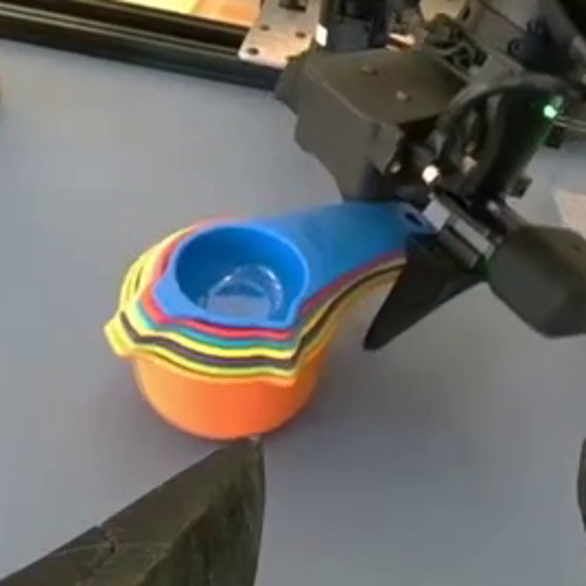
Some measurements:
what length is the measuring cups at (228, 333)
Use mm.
105 mm
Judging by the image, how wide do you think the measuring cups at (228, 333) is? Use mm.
74 mm
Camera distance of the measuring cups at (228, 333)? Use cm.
26.0 cm
